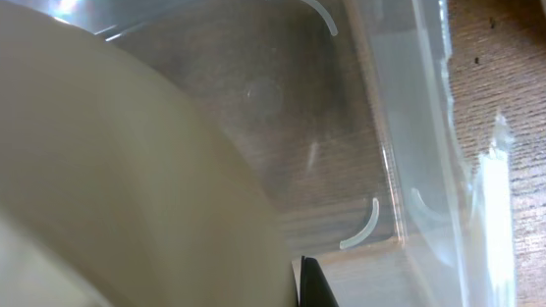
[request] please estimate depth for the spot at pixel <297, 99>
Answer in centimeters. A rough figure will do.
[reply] around 17 cm
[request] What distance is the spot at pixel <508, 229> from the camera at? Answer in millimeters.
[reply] around 175 mm
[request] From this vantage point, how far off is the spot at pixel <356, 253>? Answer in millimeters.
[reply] around 196 mm
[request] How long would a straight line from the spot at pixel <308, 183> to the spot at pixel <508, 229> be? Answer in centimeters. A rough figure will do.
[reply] around 12 cm
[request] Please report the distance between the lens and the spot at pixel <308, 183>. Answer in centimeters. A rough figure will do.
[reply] around 18 cm
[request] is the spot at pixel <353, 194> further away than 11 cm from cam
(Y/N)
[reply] Y
